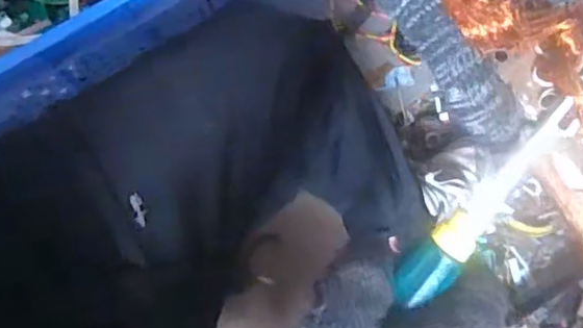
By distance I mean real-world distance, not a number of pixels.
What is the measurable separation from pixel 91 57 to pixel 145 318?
0.36m

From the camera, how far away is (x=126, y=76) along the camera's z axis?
53.1cm

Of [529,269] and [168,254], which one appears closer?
[168,254]

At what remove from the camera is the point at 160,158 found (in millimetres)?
486

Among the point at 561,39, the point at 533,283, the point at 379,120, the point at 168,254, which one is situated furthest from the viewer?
the point at 533,283

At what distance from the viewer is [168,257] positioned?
1.585 ft

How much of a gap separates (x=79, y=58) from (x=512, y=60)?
0.56m

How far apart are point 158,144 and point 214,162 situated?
0.135 ft

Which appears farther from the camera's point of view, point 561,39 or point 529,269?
point 529,269

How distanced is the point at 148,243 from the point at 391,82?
66.6 centimetres

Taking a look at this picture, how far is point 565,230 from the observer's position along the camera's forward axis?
983mm

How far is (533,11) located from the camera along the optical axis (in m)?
0.27

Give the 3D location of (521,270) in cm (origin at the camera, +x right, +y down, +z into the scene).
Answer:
(35.6, 16.5, 99.4)

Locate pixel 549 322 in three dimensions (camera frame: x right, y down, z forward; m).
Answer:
(0.391, 0.241, 0.971)

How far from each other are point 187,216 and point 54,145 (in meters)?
0.11

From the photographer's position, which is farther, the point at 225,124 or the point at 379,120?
the point at 379,120

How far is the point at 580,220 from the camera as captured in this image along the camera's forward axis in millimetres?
299

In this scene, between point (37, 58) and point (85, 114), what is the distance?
21.3 cm

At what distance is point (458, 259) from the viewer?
28.3 cm

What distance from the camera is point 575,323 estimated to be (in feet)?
3.19

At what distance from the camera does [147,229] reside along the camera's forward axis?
487 millimetres

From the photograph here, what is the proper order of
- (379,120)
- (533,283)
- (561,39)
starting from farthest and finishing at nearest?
(533,283) > (379,120) > (561,39)

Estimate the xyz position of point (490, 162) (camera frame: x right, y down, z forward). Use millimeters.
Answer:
(308, -1, 989)
